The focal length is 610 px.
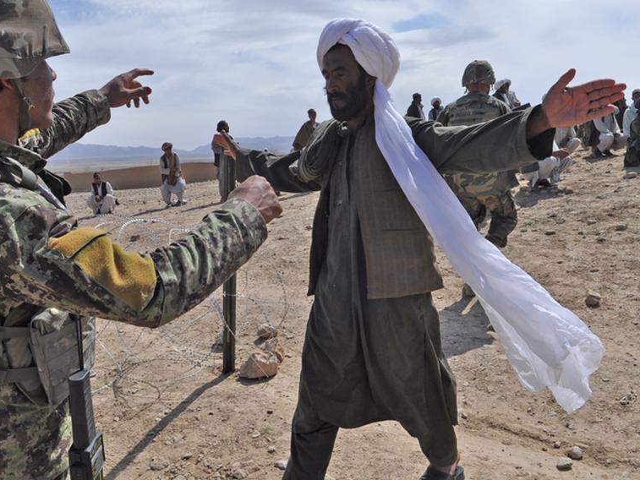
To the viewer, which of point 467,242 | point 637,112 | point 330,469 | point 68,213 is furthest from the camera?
point 637,112

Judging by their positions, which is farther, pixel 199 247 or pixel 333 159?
pixel 333 159

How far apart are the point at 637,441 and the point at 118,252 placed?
327 cm

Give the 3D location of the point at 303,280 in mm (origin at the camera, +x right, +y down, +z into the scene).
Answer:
(-189, 460, 6809)

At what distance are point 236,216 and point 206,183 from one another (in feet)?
61.6

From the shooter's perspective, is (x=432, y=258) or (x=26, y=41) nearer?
(x=26, y=41)

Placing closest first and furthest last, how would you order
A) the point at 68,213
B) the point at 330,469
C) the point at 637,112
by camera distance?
the point at 68,213 → the point at 330,469 → the point at 637,112

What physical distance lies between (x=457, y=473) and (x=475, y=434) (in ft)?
3.35

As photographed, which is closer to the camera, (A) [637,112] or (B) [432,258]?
(B) [432,258]

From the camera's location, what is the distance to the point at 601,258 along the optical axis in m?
6.62

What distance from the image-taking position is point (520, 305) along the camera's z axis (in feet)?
7.56

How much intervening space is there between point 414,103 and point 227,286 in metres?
13.0

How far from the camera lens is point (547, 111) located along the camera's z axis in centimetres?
211

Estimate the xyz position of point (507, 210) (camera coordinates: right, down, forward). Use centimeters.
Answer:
(181, -29, 584)

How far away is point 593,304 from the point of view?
5573mm

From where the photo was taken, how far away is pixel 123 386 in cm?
429

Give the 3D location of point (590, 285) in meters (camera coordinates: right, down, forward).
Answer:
(2.70, 0.45, 6.04)

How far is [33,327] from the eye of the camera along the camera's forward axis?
1.59 meters

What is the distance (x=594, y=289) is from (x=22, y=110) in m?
5.63

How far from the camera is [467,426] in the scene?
377 cm

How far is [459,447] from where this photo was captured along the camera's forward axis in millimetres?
3442

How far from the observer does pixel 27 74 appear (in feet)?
4.91

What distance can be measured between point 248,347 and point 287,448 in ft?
5.28
